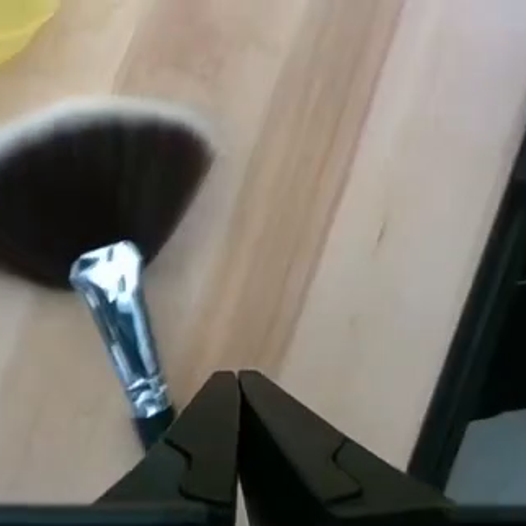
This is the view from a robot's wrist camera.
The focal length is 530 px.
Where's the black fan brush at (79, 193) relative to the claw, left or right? Should be left.
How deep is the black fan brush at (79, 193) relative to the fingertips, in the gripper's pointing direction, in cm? 4.1 cm in the pointing direction.
